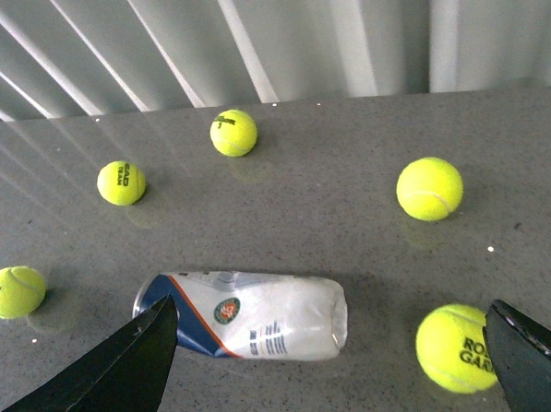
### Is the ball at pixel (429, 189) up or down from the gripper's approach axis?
down

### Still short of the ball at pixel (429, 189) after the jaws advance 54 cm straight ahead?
no

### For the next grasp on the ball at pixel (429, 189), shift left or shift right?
right

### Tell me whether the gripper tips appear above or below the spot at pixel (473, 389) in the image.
above

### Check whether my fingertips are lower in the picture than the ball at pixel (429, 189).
yes

